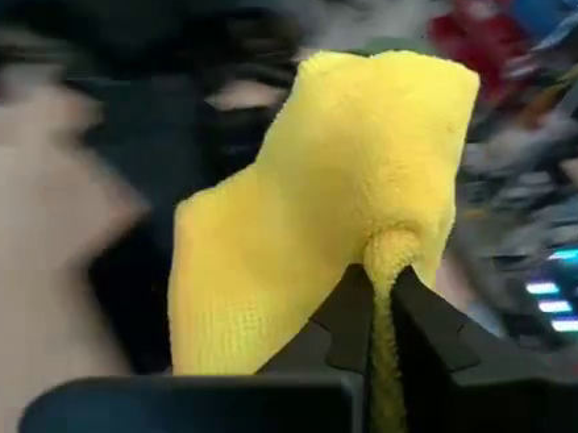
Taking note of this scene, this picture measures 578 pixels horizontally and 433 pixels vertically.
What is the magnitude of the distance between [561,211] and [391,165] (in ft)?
10.18

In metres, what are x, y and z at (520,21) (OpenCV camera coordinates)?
(1.486, -1.254, 2.563)

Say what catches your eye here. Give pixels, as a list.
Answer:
- yellow cloth (328,200)

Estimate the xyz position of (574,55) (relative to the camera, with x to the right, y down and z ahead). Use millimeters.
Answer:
(1757, -991, 2418)

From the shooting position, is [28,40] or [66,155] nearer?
[28,40]

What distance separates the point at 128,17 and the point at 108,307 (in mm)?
199

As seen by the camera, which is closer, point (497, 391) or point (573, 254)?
point (497, 391)

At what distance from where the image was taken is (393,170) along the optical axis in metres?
0.10

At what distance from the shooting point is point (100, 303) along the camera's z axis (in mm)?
303

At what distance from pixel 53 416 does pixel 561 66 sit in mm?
3140

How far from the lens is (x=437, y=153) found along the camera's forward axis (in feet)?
0.34

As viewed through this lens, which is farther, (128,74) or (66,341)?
(66,341)

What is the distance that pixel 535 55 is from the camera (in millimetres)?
2554

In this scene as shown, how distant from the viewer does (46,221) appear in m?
0.32

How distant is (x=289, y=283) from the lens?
0.11 metres

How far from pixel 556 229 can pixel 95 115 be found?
3.10m

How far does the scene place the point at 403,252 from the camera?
9.3cm

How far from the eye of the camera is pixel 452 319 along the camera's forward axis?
72 mm
